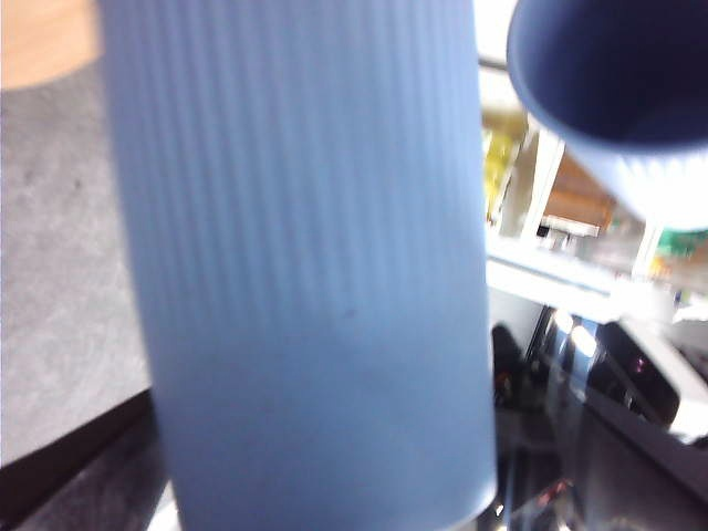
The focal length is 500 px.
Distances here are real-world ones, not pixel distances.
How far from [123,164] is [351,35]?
0.120 ft

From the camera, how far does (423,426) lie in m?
0.08

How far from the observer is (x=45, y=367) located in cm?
23.5

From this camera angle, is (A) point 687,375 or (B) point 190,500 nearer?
(B) point 190,500

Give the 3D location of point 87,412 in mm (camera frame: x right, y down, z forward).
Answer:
(-152, 80, 274)

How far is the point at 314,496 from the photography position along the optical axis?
0.239 feet

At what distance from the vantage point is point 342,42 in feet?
0.21

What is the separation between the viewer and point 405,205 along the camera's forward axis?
0.233 feet

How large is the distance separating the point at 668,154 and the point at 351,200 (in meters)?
0.09

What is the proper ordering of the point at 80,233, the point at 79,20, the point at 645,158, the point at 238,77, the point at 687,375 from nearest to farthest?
the point at 238,77 → the point at 645,158 → the point at 79,20 → the point at 80,233 → the point at 687,375

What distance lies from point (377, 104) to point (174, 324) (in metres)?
0.04

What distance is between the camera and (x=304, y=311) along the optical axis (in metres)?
0.07

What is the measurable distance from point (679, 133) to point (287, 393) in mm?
201

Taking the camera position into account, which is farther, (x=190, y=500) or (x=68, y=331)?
(x=68, y=331)

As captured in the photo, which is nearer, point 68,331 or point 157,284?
point 157,284

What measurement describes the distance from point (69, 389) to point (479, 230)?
25.0cm

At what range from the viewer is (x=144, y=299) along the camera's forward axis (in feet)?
0.25

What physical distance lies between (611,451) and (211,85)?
9.0 centimetres

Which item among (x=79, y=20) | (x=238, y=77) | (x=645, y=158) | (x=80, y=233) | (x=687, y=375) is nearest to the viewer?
(x=238, y=77)

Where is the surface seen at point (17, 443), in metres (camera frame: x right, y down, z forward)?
(-0.162, 0.082, 0.232)

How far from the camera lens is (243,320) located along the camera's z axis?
0.224 feet

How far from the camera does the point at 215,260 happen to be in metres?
0.07

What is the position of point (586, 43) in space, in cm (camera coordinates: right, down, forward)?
(7.2, -7.3, 16.7)
